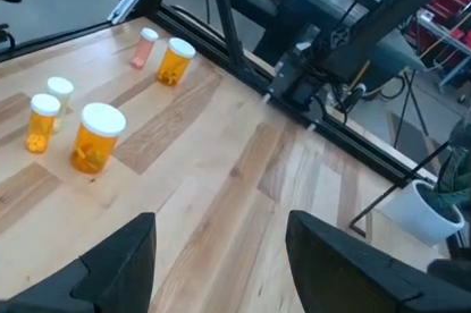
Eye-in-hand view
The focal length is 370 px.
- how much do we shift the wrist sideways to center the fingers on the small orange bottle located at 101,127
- 3.8 in left
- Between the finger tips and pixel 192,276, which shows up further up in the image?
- the finger tips
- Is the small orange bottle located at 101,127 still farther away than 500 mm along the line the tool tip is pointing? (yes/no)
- no
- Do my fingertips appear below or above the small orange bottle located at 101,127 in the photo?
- below
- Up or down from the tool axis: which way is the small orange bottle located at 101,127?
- down
